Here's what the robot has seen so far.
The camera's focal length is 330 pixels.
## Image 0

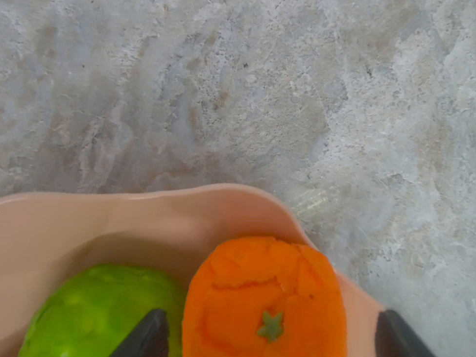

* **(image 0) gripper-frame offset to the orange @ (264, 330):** left 1 millimeter; down 23 millimeters; forward 16 millimeters
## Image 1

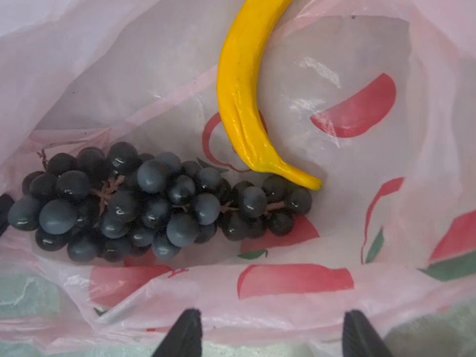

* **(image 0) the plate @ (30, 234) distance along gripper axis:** 42 millimeters
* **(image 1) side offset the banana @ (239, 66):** left 19 millimeters
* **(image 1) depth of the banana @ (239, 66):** 220 millimeters
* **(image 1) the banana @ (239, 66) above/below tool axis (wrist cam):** up 30 millimeters
